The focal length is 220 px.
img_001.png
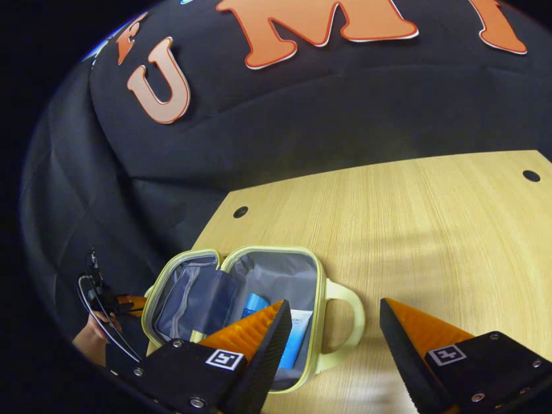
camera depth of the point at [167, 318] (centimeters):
38.5
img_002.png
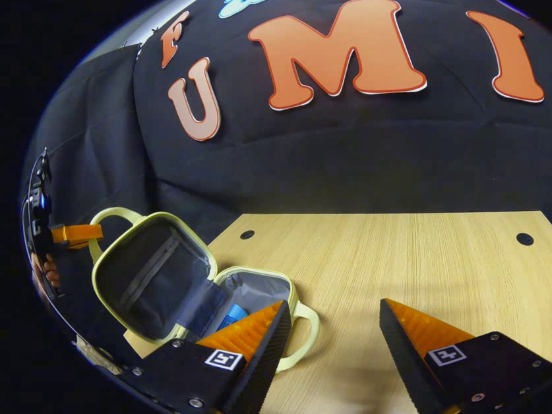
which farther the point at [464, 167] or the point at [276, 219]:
point at [276, 219]
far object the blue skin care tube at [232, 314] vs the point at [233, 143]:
point at [233, 143]
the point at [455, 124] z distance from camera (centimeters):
27.5
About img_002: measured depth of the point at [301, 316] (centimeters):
31.1
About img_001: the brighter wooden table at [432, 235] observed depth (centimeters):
29.6
